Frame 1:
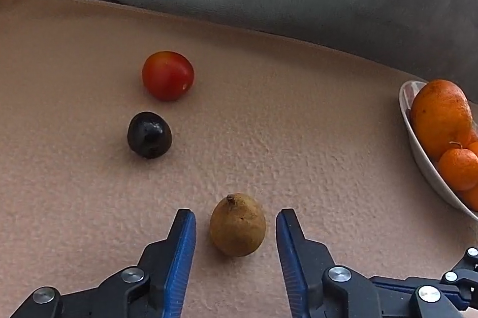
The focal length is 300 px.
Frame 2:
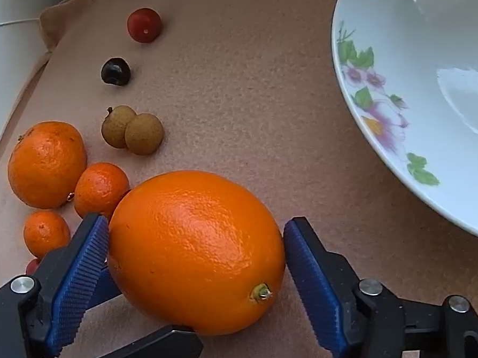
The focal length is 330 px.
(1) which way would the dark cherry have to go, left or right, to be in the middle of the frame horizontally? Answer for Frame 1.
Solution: Right
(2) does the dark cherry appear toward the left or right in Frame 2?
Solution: Left
